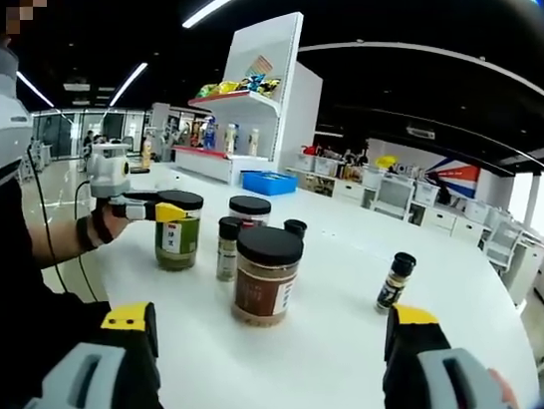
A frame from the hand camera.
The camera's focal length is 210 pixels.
From the viewpoint of this photo, the spot at (x=329, y=243) is 57 cm away.
From where the picture was taken, the spot at (x=96, y=215) is about 27 cm away.
Looking at the spot at (x=401, y=281) and the spot at (x=340, y=353), what sits nearer the lens is the spot at (x=340, y=353).
The brown jar seen at (x=266, y=276) is at a depth of 23 cm.
The z-distance from the camera to the spot at (x=161, y=115) is 559 cm.
Comparing the spot at (x=178, y=336) and the spot at (x=394, y=188), the smaller distance from the camera belongs to the spot at (x=178, y=336).
The 3D distance between the spot at (x=161, y=115) and the brown jar seen at (x=266, y=276) comes to 703 cm.
The spot at (x=394, y=188) and the spot at (x=96, y=215) sit about 250 cm from each other.
